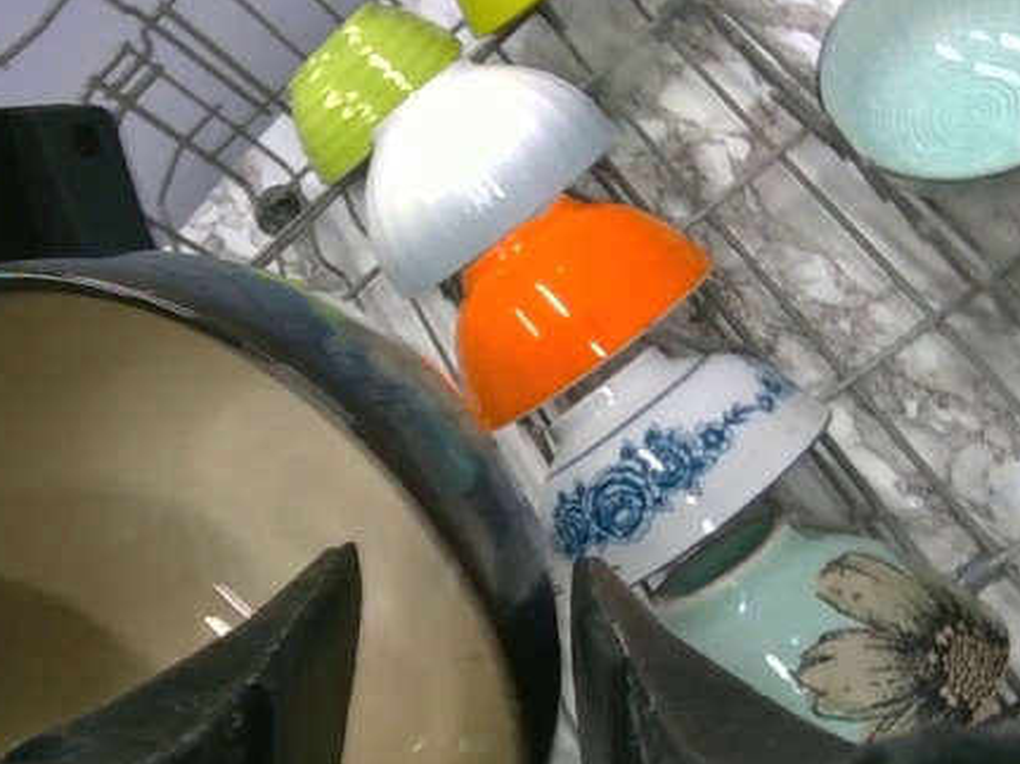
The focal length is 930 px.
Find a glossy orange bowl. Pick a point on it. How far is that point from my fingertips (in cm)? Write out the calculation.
Where the fingertips would meet: pixel (467, 578), depth: about 14.9 cm
Glossy orange bowl: pixel (578, 282), depth: about 33.9 cm
Forward = object depth - fingertip depth = 33.9 - 14.9 = 19.0 cm
Right of the fingertips: about 3.3 cm
Down from the fingertips: about -8.3 cm
Straight-line distance = sqrt(forward^2 + right^2 + down^2) = sqrt(19.0^2 + 3.3^2 + (-8.3)^2) = 21.0 cm
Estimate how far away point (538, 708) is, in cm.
12.9
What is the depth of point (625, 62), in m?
0.516
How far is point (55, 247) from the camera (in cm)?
20.9
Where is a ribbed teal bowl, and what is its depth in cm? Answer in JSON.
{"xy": [995, 34], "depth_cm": 36.3}
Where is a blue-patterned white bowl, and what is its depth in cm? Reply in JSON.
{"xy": [668, 450], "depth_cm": 29.5}
